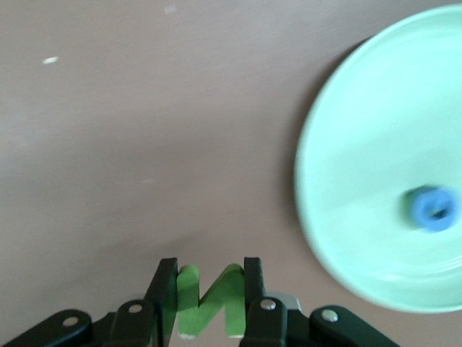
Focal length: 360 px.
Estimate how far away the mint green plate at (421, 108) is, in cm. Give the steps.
Actual size ≈ 19.2 cm
Edges: (409, 17), (409, 310)
Size in the image = 310 − 17 = 293 px
Depth = focal length × actual size ÷ size in the image = 360 × 19.2 ÷ 293 = 23.6 cm
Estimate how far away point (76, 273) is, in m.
0.25
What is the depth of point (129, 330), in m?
0.10
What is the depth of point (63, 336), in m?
0.10
